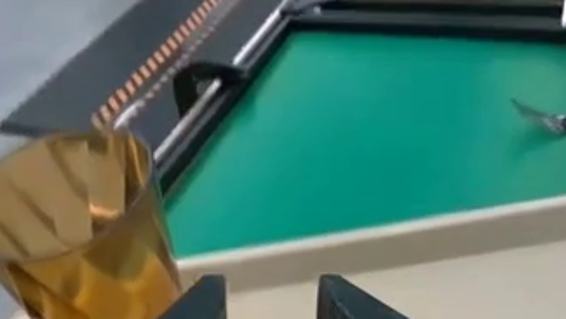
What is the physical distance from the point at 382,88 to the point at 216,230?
0.231 metres

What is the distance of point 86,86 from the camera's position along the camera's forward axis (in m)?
2.371

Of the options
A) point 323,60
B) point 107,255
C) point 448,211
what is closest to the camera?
point 107,255

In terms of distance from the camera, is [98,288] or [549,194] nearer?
[98,288]

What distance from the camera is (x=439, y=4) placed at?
65.8cm

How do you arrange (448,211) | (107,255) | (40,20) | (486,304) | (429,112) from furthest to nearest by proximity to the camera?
(40,20) → (429,112) → (448,211) → (486,304) → (107,255)

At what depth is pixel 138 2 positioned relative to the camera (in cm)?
298.3

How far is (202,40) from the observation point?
2.536 metres

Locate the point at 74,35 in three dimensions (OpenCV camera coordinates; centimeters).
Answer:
(-106.1, -62.5, 279.9)

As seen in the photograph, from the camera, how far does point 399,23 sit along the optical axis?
0.637 m

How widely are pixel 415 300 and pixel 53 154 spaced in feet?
0.781

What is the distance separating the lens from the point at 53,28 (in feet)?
9.584

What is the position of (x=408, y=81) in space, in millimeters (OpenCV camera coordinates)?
(119, -75, 571)

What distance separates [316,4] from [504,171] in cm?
33.8

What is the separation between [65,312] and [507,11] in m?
0.559

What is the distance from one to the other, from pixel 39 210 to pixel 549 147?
1.270 ft

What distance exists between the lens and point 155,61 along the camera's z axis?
245.6 cm

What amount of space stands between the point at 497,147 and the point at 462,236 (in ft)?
0.400

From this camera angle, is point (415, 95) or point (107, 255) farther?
point (415, 95)

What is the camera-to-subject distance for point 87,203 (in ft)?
0.925

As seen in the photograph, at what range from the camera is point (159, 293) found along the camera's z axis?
27.1 centimetres

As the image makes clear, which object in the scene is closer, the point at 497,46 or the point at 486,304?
the point at 486,304

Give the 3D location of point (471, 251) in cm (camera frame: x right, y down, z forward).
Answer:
(12.4, 6.2, 38.8)
